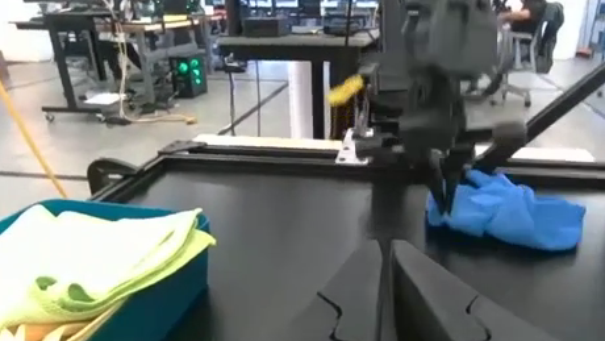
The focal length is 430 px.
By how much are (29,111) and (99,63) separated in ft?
2.618

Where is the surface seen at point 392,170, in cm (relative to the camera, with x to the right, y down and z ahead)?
(14.0, 0.0, 64.6)

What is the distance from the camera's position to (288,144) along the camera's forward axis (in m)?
0.784

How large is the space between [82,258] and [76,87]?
5.080 m

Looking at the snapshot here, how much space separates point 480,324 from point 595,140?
3793 millimetres

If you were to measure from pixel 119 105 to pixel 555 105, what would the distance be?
14.342 feet

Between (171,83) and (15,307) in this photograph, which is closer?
(15,307)

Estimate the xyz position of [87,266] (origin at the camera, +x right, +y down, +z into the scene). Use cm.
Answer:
(-15.3, 6.9, 31.9)

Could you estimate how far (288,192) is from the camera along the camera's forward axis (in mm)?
611

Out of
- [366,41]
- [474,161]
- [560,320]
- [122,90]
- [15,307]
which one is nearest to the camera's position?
[15,307]

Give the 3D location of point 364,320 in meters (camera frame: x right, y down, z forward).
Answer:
(0.010, 0.023, 0.064)

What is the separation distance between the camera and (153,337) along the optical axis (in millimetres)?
334

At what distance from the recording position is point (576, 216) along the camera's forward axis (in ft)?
1.524

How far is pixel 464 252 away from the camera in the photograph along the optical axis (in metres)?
0.445

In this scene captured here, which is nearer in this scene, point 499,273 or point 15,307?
point 15,307

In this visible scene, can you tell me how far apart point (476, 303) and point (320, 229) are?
444mm

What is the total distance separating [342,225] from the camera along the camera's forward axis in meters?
0.513

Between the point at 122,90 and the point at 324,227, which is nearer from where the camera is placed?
the point at 324,227

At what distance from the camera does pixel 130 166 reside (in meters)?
0.665

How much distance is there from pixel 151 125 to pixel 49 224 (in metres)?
3.866

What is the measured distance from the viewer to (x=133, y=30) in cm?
437.3

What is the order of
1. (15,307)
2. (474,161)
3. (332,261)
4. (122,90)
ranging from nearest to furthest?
1. (15,307)
2. (332,261)
3. (474,161)
4. (122,90)

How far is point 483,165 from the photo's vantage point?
61.5 cm
